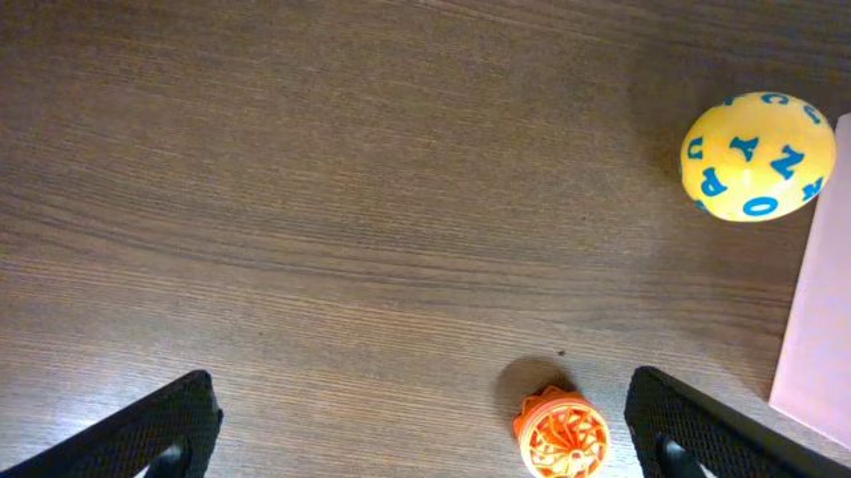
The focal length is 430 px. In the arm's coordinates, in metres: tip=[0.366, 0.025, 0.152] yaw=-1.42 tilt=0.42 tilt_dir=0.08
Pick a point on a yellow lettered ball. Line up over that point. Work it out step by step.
Yellow lettered ball: pixel (758, 154)
Where the gripper would land: (417, 284)
Error right in the picture ≈ 0.159 m
Error up in the picture ≈ 0.071 m
Picture right, in the arm's axes = (cos(yaw), sin(yaw)) = (cos(-1.42), sin(-1.42)) = (0.150, -0.989)
Picture up, in the arm's axes = (-sin(yaw), cos(yaw)) = (0.989, 0.150)
Move = error right · picture right + error up · picture up = 0.159 · (0.150, -0.989) + 0.071 · (0.989, 0.150) = (0.094, -0.147) m
New position = tip + move = (0.366, 0.025) + (0.094, -0.147) = (0.460, -0.122) m
Length of the move = √(0.094² + (-0.147)²) = 0.174 m
Lined up before moving (within 0.02 m)? 0.174 ≥ 0.02, so no
